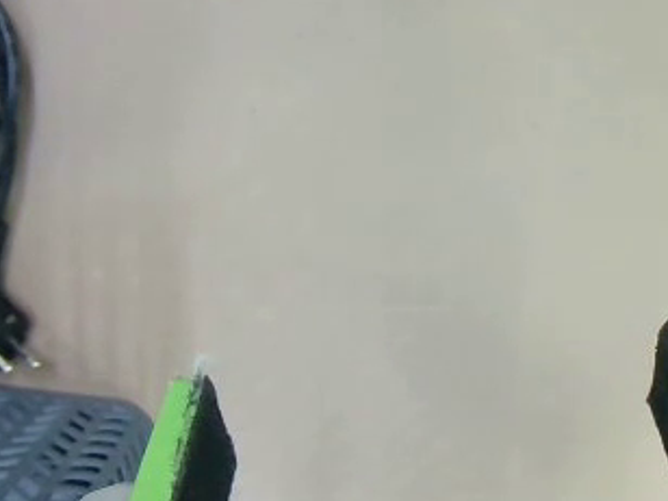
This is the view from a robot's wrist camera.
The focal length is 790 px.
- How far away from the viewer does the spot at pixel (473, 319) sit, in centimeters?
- 34.3 centimeters
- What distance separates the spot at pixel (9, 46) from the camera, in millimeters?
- 312 millimeters
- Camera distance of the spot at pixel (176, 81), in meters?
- 0.326 meters
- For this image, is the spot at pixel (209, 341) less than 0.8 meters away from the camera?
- yes
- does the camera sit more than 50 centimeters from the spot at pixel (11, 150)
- no
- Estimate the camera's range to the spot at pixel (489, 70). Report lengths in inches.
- 12.4 inches
